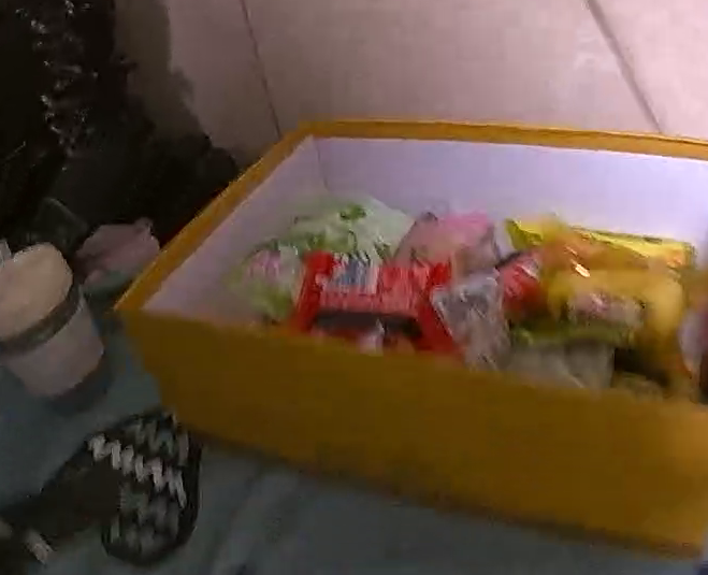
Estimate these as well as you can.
I need to know which of the surface at (415, 296) and the surface at (415, 456) is farther from the camera. Use a full sentence.
Answer:
From the camera's viewpoint, the farther of the surface at (415, 296) and the surface at (415, 456) is the surface at (415, 296).
Do you think the surface at (234, 65) or the surface at (542, 287) is closer to the camera? Use a full sentence.
Answer:
Comparing the surface at (234, 65) with the surface at (542, 287), the nearer to the camera is the surface at (542, 287).
Quick one: depth of the surface at (377, 541) in centimeters? A rough figure will do. Use a full sentence.
Answer:
From the look of it, the surface at (377, 541) is 34 cm from the camera.
Give the 3D distance separating the surface at (165, 164) and the surface at (542, 287). [centimeters] A rough figure will do. Reply in plain English.
Answer:
Straight-line distance, the surface at (165, 164) to the surface at (542, 287): 35 cm.
Estimate depth: the surface at (165, 164). [centimeters] A rough figure will do. Use a full sentence.
Answer:
Along the camera's viewing axis, the surface at (165, 164) is 56 cm out.
What's the depth of the surface at (113, 89) in this frame in centimeters? A rough figure will do. Use a full sentence.
Answer:
The picture puts the surface at (113, 89) at a depth of 53 cm.
